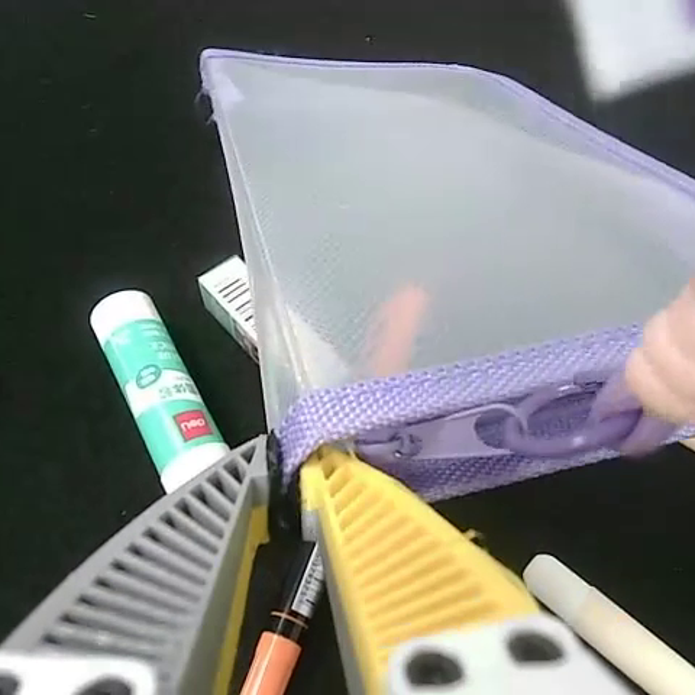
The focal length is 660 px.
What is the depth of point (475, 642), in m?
0.074
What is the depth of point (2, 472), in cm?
19.4
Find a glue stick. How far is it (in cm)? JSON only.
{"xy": [159, 380], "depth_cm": 18.7}
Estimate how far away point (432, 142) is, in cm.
26.1
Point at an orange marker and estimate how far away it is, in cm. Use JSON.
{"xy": [275, 643], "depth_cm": 16.4}
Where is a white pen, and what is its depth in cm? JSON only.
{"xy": [611, 624], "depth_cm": 17.2}
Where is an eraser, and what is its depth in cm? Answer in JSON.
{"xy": [230, 294], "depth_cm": 20.6}
